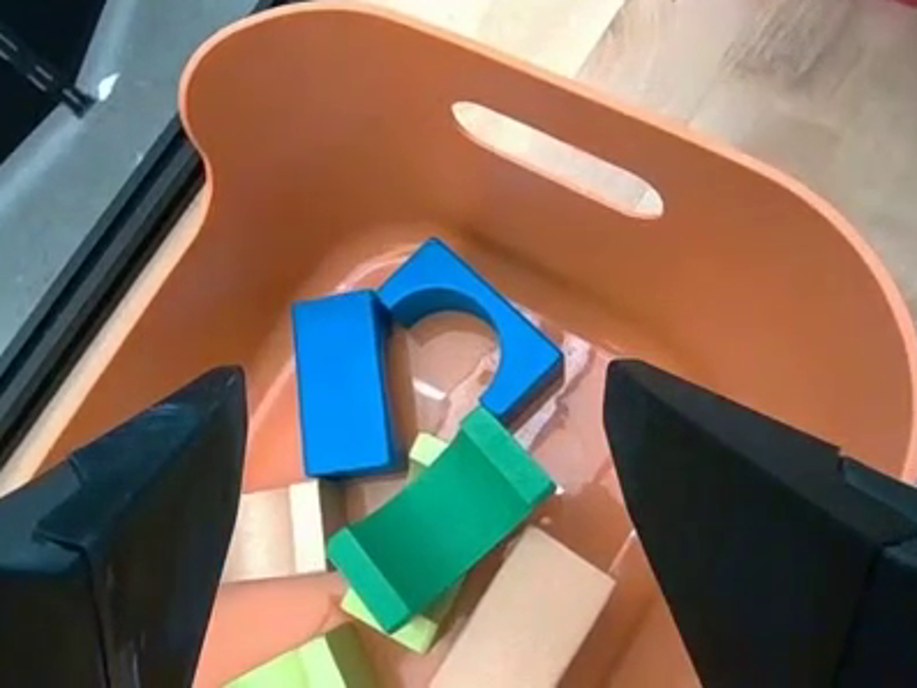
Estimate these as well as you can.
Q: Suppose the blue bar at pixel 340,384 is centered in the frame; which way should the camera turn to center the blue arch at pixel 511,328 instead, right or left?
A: right
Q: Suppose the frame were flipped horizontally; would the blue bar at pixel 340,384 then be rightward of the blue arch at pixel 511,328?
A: yes
